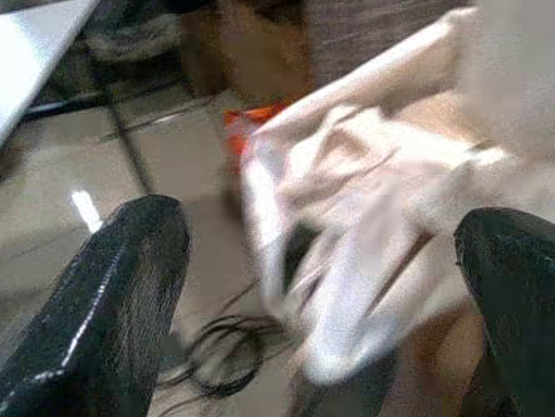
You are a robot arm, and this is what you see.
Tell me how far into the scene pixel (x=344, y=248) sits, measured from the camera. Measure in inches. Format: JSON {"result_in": 11.9}
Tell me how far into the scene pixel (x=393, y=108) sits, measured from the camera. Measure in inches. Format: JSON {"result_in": 17.8}
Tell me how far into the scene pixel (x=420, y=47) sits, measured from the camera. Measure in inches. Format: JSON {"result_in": 17.5}
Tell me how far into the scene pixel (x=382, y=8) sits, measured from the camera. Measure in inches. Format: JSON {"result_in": 24.8}
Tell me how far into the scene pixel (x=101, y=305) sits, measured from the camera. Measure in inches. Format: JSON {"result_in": 2.6}
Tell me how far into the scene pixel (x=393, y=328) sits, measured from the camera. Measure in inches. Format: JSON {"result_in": 10.2}
